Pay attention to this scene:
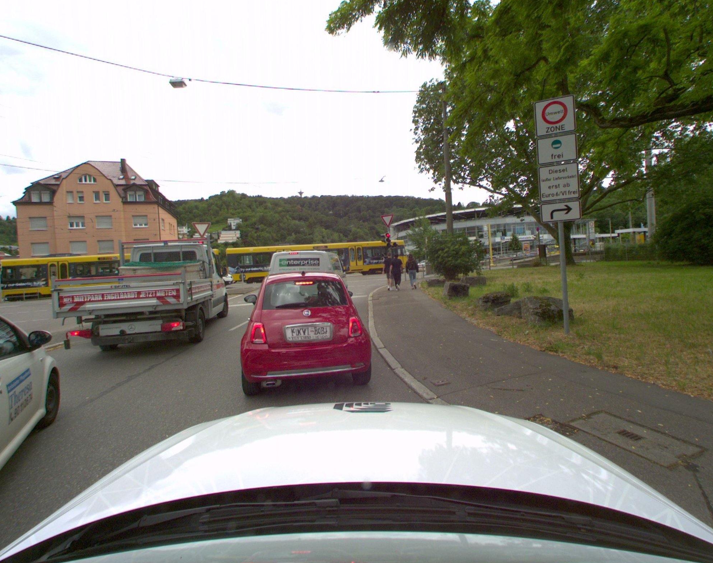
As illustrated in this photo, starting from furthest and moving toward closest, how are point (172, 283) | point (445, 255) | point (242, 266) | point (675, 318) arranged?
point (242, 266)
point (445, 255)
point (172, 283)
point (675, 318)

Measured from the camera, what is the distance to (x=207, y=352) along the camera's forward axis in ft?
22.0

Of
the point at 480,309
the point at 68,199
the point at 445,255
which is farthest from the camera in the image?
the point at 68,199

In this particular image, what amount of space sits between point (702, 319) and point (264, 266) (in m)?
30.9

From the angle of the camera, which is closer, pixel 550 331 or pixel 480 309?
pixel 550 331

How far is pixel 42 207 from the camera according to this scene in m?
43.3

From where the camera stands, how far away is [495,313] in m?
8.28

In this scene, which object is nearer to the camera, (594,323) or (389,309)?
(594,323)

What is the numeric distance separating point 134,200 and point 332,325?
52.5 m

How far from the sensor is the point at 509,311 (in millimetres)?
8107

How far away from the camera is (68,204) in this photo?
43856 mm

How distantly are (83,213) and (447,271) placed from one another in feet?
157

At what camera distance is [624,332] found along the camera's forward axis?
18.4ft

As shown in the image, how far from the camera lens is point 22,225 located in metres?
42.8

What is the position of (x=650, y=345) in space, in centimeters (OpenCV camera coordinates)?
(413, 88, 494)

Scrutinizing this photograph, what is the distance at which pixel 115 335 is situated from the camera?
21.4 feet

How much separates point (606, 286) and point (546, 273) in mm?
8469

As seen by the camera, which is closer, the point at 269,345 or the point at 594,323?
the point at 269,345

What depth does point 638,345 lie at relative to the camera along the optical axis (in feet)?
15.9

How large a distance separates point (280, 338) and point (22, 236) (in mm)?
56071

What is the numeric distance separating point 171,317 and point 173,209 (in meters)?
59.8

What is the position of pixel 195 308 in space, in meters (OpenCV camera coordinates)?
(-3.46, 0.57, 7.52)

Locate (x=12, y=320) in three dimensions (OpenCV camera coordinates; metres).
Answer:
(-3.06, 0.34, 3.13)
